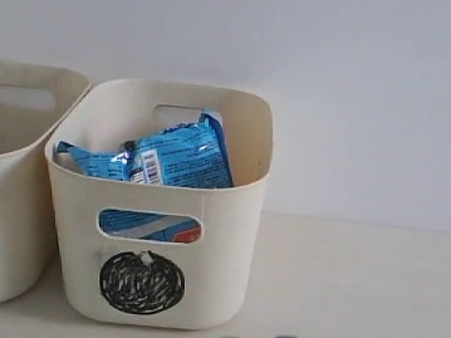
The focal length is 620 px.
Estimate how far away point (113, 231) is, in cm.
48.7
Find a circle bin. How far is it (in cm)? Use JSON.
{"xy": [199, 278], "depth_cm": 49.1}
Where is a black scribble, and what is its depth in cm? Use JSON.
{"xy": [140, 284], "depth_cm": 49.2}
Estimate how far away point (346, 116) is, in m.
0.664
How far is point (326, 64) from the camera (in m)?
0.639
